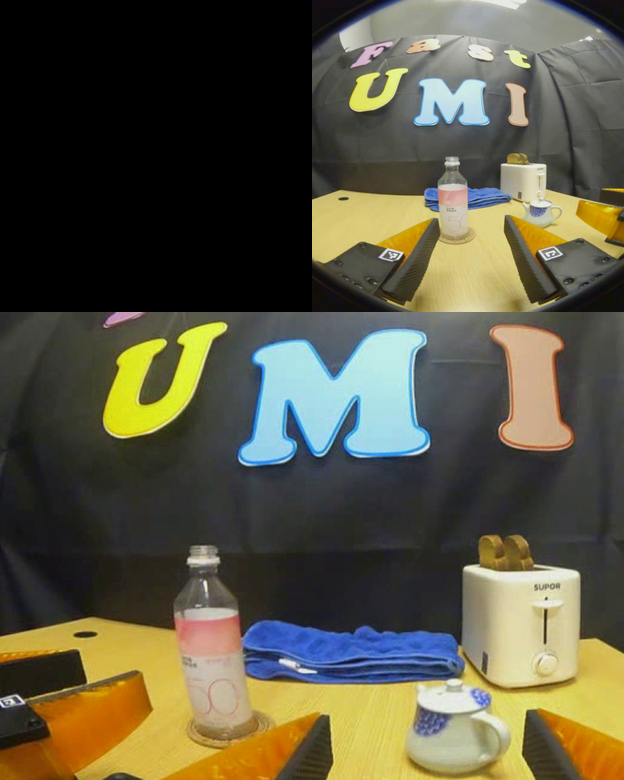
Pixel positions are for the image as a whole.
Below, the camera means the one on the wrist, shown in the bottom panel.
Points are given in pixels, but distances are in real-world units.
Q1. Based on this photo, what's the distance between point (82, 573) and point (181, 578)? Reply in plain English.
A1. About 29.3 centimeters, straight-line.

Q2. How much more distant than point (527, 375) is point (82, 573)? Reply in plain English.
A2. 19.6 centimeters farther.

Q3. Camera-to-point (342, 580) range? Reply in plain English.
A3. About 67.7 centimeters.

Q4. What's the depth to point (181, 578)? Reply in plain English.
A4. 75.2 centimeters or so.

